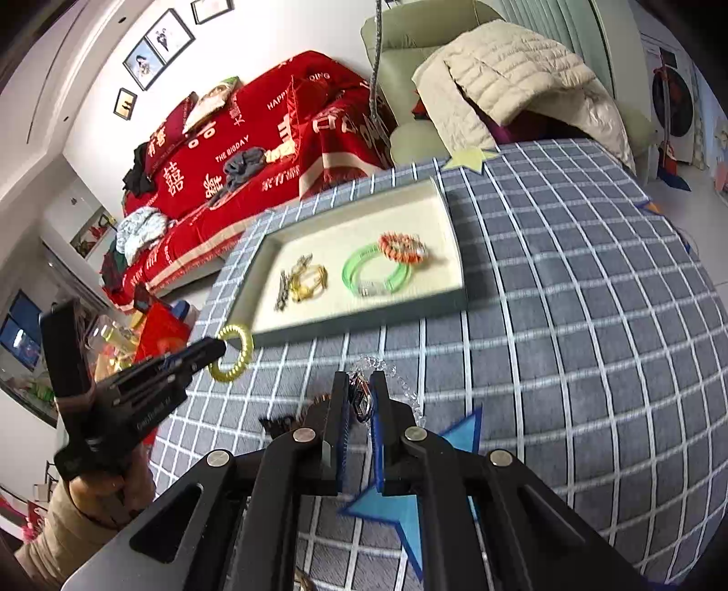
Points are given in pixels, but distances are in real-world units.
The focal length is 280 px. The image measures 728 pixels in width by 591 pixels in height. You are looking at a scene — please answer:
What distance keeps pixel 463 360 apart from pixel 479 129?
578mm

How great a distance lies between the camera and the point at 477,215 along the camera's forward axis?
12.26 inches

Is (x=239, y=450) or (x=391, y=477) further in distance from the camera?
(x=239, y=450)

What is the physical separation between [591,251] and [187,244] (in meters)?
1.73

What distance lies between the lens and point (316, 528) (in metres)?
0.18

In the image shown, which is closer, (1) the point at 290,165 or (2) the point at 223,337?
(2) the point at 223,337

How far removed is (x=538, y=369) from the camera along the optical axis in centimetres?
18.3

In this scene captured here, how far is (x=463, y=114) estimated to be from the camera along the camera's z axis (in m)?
0.52

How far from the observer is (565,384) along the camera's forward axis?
0.16 m

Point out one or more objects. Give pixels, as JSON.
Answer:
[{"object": "clear beaded bracelet", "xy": [401, 387]}]

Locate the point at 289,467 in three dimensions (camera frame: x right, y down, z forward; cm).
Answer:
(-1.7, 4.0, 6.2)

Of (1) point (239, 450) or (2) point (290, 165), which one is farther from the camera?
(2) point (290, 165)

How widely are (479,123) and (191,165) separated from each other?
190.8cm

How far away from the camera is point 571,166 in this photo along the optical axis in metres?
0.29

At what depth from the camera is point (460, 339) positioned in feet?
0.76

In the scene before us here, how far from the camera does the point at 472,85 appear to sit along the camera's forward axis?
45.7 centimetres

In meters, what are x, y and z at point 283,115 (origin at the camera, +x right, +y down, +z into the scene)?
(-0.418, -1.119, 1.279)

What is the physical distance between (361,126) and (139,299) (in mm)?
956
